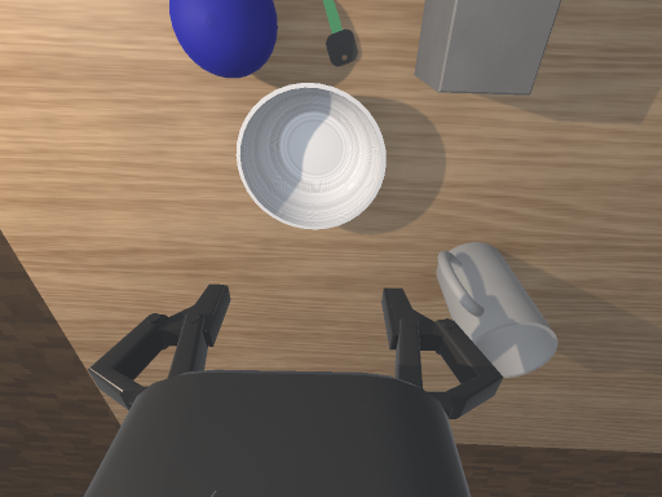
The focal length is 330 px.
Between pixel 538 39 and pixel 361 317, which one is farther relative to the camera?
pixel 361 317

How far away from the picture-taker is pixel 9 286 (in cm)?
145.7

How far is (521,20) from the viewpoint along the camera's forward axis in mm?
173

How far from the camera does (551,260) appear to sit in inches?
13.96

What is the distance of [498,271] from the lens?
305 millimetres

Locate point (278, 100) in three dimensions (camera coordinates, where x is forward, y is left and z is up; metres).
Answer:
(0.247, 0.039, 0.110)

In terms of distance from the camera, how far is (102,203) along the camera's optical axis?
33.3 cm

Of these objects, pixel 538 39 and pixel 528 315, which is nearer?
pixel 538 39

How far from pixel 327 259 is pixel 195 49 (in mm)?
223

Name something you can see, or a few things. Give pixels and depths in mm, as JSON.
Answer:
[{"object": "bowl", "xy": [310, 155], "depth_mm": 295}, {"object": "ball", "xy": [225, 34], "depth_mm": 194}, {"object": "key", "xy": [339, 38], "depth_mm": 246}, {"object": "mug", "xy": [494, 308], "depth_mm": 269}]

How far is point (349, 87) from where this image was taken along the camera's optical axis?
0.27 metres

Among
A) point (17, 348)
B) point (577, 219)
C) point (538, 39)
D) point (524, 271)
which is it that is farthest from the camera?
point (17, 348)

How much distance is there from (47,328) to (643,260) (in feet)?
7.03

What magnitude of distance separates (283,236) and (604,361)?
1.492 ft

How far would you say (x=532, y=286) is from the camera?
37.5 centimetres

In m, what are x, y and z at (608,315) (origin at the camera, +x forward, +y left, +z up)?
(0.396, -0.330, -0.079)

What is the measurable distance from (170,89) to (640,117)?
387 mm

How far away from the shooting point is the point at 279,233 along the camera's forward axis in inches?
13.64
